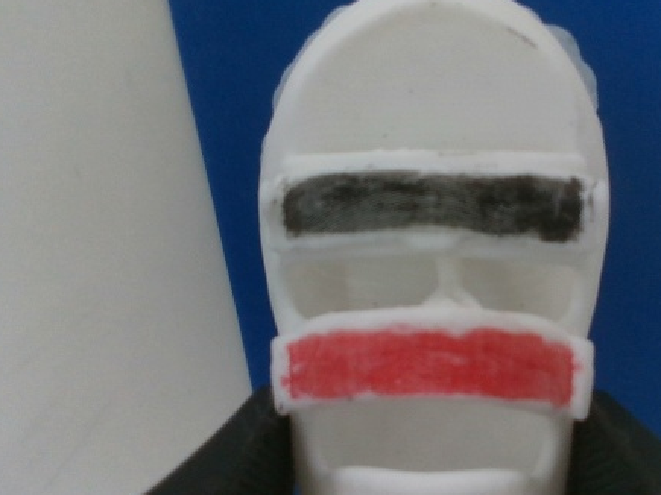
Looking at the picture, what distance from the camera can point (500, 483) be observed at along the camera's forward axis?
9.2cm

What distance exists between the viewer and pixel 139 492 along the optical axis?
172mm

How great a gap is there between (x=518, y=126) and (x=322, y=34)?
32 millimetres

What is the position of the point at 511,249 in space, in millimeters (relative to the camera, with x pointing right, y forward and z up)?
(25, 94, 0)

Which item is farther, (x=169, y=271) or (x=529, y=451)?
(x=169, y=271)

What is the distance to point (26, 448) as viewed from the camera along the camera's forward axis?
0.552ft

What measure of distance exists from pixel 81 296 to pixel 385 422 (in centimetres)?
9.0

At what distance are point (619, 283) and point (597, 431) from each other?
68mm

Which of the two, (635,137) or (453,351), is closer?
(453,351)

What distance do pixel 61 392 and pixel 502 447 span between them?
0.111 meters

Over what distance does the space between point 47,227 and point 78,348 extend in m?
0.028

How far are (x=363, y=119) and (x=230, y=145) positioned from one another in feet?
0.194

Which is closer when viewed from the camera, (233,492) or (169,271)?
(233,492)

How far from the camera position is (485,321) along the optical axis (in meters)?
0.091

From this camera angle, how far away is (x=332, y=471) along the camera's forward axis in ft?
0.313

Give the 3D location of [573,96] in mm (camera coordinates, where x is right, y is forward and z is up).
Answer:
(35, 96, 22)

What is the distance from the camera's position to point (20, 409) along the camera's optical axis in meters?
0.165

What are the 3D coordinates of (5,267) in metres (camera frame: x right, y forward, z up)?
(-0.069, 0.155, -0.004)

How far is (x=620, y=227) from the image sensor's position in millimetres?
153

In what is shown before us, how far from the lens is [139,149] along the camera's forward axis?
14.9cm

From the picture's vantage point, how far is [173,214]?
0.503 feet
